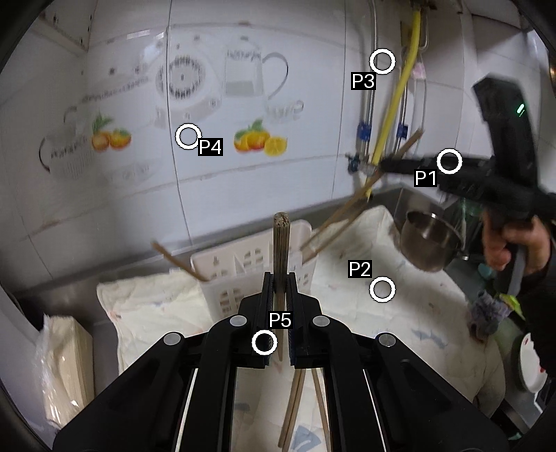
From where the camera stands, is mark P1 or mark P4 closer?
Pretty sure it's mark P1.
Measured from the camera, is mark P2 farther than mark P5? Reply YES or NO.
YES
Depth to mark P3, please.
Mark P3 sits about 14.2 inches away.
